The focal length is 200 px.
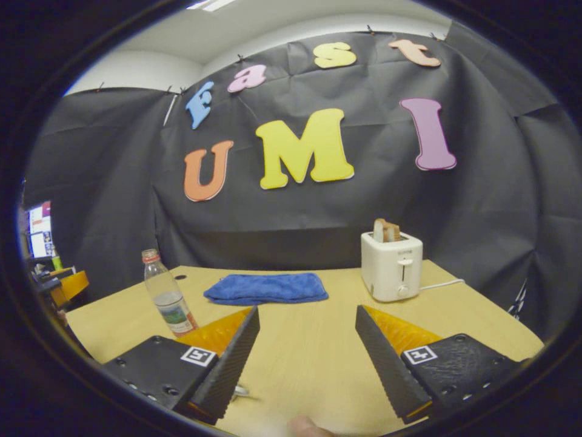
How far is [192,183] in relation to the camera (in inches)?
36.27

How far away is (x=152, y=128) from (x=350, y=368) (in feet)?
4.804

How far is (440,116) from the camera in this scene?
0.467 meters

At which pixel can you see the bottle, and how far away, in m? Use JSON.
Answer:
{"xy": [167, 295], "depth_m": 0.257}

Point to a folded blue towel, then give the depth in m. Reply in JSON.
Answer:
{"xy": [267, 287], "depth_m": 0.545}

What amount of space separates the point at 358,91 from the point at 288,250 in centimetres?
78.0

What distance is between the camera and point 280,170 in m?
0.759

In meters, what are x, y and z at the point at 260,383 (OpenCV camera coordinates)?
(-0.051, 0.268, 0.191)

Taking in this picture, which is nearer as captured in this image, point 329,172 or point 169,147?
point 329,172

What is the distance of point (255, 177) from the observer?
2.624 ft

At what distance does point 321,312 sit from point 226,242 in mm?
590

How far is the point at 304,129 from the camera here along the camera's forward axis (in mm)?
708

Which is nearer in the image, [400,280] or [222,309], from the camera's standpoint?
[400,280]

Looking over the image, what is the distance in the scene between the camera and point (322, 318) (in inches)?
15.16

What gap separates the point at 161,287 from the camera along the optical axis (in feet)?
0.833

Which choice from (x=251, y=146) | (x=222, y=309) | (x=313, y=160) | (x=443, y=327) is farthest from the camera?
(x=251, y=146)

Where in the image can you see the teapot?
[238, 391]

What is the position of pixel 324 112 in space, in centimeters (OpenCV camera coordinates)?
(11.9, -46.9, 66.9)

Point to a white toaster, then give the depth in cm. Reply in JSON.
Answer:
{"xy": [390, 266], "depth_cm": 39.5}

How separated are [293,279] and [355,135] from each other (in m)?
0.598

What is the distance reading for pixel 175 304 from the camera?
0.264 meters
